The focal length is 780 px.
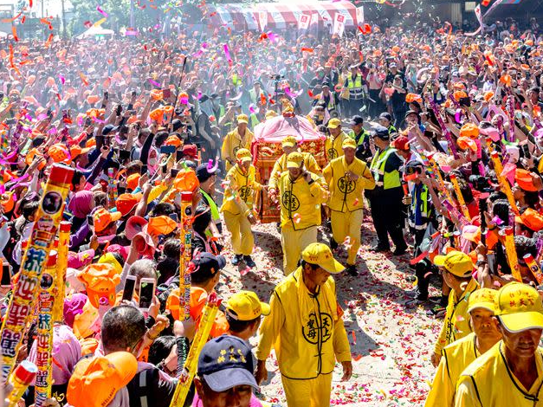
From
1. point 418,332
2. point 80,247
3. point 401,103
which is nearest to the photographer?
point 80,247

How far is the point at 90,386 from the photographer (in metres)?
3.46

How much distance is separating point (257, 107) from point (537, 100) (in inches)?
286

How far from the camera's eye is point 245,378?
3073mm

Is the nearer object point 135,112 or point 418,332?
point 418,332

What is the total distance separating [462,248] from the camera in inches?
278

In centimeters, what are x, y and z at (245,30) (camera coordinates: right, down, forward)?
(-139, -923, 4143)

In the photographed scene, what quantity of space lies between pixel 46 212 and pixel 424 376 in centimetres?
532

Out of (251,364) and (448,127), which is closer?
(251,364)

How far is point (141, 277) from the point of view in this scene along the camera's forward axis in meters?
5.25

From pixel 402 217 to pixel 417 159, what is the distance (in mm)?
1779

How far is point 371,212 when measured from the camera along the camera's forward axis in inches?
473

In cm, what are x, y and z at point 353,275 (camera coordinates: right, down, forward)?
(110, 96, 1042)

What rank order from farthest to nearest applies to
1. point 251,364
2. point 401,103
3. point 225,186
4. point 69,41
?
point 69,41 → point 401,103 → point 225,186 → point 251,364

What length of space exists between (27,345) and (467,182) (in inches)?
219

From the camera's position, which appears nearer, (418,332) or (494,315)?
(494,315)

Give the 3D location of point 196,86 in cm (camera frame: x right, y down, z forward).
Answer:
(-180, -280, 1846)

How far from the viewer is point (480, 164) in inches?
367

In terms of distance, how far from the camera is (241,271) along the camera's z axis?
10657 mm

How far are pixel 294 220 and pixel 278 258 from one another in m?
2.17

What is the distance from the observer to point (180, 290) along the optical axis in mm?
5009

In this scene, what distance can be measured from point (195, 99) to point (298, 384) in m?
12.3

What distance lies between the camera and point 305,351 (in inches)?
219
